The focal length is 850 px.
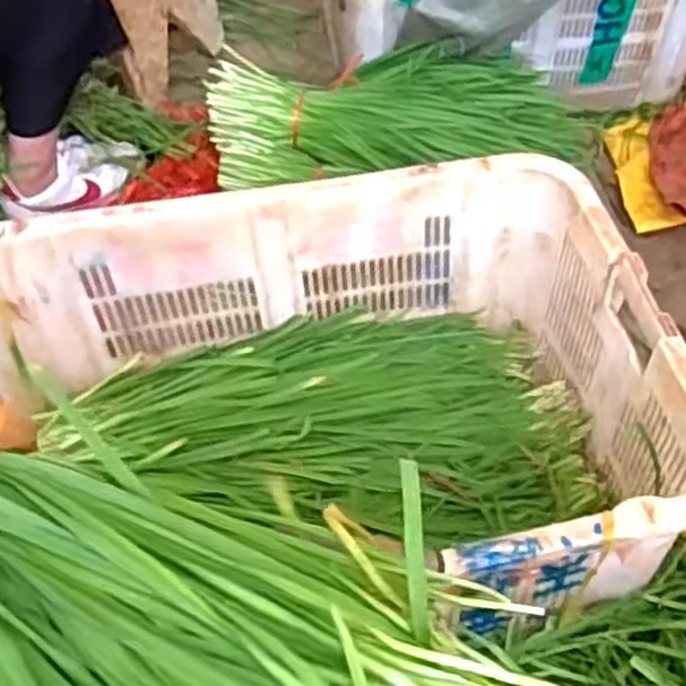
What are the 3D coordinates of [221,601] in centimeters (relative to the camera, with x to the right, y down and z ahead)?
(-5.0, 10.9, 35.9)

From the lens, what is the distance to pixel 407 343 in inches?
40.58

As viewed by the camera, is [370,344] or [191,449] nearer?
[191,449]

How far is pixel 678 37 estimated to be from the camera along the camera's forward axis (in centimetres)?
145.2

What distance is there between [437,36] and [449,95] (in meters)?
0.083

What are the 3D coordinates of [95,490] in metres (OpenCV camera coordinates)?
(-0.105, 0.065, 0.381)

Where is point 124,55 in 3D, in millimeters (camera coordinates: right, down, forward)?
(-319, -424, 1387)

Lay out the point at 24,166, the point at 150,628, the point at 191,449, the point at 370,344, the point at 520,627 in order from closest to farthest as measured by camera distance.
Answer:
the point at 150,628, the point at 520,627, the point at 191,449, the point at 370,344, the point at 24,166

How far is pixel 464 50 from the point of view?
1.293m

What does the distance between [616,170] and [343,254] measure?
682mm

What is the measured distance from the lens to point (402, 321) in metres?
1.056

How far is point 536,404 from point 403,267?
23.4 cm

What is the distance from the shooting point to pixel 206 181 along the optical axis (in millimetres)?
1214

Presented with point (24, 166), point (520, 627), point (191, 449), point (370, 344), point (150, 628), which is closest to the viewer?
point (150, 628)

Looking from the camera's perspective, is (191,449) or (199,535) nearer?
(199,535)

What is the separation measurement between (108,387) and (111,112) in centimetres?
61.0

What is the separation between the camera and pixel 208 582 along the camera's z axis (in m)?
0.362

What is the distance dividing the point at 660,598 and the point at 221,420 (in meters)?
0.485

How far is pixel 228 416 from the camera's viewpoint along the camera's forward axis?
0.925 meters

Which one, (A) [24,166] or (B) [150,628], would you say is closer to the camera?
(B) [150,628]

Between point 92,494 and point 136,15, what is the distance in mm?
1175

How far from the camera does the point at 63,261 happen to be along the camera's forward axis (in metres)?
0.905

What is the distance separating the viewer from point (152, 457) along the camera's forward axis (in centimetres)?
88.3
